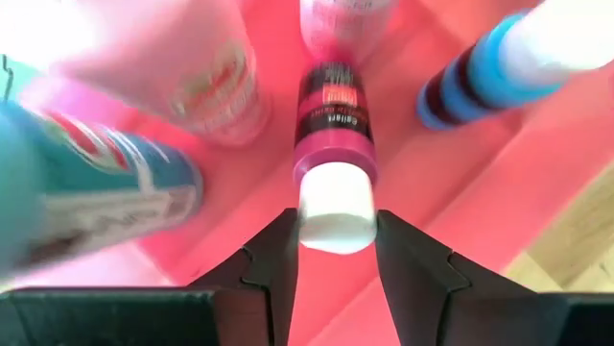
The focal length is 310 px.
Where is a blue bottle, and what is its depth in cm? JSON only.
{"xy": [99, 186], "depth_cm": 8.9}
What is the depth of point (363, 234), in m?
0.101
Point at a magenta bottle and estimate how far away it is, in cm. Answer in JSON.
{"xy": [336, 167], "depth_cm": 10.8}
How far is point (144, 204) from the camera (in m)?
0.115
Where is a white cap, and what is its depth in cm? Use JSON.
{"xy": [338, 210], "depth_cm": 9.7}
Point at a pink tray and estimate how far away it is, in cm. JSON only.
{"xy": [481, 181], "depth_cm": 19.0}
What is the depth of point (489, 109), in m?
0.133
